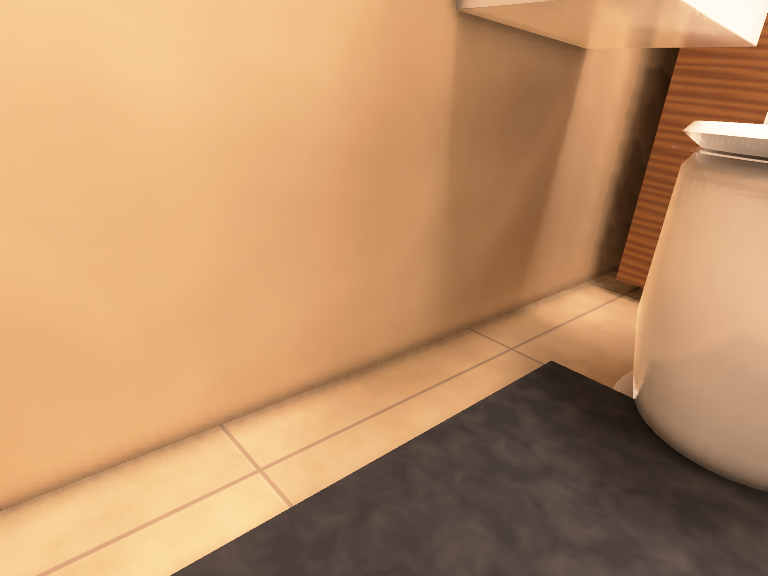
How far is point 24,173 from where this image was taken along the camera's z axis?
46.5 cm

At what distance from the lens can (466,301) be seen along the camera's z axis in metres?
1.07

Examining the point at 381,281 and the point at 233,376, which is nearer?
the point at 233,376

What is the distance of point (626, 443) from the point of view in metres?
0.72

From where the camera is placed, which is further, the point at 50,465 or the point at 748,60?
the point at 748,60

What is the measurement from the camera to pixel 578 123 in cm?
115.1

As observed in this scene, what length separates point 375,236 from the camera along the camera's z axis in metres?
0.81

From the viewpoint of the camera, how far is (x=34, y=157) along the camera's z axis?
0.47 meters

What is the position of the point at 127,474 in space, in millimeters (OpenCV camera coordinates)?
(-330, 240, 617)

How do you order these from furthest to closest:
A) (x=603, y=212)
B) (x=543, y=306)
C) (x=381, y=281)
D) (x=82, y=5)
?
(x=603, y=212), (x=543, y=306), (x=381, y=281), (x=82, y=5)

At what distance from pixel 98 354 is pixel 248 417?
0.25 meters

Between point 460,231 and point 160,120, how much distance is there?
601mm

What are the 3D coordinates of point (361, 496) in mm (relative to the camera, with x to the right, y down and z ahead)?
(-27, 252, 579)

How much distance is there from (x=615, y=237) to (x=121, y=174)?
4.765 feet

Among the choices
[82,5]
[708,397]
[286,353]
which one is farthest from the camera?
[286,353]

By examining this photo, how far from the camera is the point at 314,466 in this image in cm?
65.8

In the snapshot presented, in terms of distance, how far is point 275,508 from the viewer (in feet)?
1.92

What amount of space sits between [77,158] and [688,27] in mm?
873

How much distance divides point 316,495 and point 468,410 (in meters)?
0.29

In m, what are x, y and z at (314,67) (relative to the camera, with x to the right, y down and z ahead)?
(-0.092, -0.293, 0.636)

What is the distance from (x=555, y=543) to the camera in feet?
1.77

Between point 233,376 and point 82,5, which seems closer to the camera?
point 82,5

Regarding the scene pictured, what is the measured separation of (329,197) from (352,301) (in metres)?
0.19
